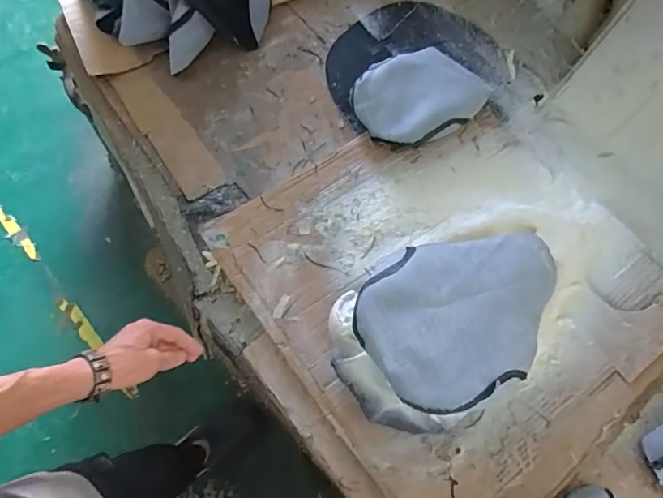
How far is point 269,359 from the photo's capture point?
689 mm

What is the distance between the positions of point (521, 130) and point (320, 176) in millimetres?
383

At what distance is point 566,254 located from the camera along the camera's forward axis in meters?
0.726

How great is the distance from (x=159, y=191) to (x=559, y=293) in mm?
665

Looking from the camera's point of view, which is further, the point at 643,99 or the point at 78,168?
the point at 78,168

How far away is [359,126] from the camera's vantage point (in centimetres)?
83.3

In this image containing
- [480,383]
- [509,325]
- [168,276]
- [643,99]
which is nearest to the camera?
[480,383]

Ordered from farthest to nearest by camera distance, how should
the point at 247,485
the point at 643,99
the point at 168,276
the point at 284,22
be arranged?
the point at 168,276, the point at 247,485, the point at 284,22, the point at 643,99

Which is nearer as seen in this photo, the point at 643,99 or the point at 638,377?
the point at 638,377

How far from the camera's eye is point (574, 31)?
0.945m

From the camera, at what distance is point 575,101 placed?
855 millimetres

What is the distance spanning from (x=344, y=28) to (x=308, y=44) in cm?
8.5

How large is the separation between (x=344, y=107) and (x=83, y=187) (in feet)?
3.924

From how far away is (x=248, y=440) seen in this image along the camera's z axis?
1.328 meters

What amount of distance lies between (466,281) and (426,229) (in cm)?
18.7

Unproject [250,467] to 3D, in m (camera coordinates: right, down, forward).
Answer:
(-0.222, 0.600, 1.290)

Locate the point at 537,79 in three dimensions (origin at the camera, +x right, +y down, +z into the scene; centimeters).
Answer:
(39.7, -32.7, 90.3)

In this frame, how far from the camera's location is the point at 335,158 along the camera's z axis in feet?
2.662

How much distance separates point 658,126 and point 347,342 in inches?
26.31

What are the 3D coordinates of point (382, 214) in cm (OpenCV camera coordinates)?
(8.2, -5.6, 76.1)

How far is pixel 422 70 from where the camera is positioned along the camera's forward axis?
828mm

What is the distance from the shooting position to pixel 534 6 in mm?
967

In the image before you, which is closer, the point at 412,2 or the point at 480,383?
the point at 480,383
